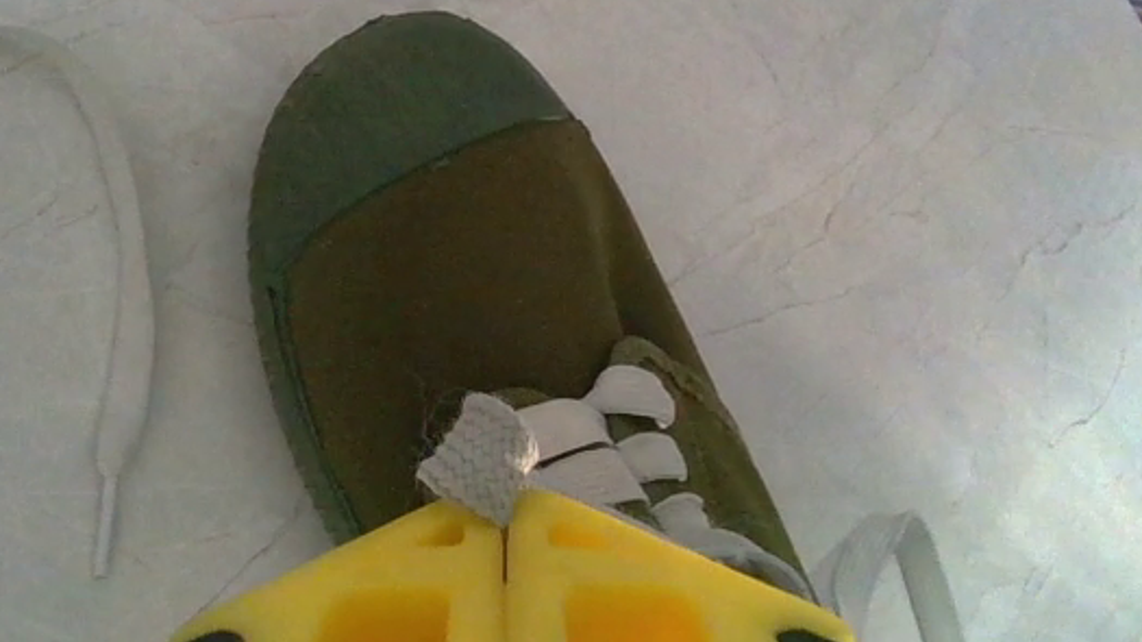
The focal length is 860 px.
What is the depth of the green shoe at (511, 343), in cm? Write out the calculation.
Real span ≈ 9.5 cm
Opposite edges: (295, 450), (657, 271)
Span in pixels = √((657 − 295)² + (450 − 271)²) = 404 px
Distance from the camera = focal length × real span / span in pixels = 860 × 9.5 / 404 = 20.2 cm
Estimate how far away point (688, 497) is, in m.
0.17
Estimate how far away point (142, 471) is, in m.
0.18
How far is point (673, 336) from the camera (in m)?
0.21
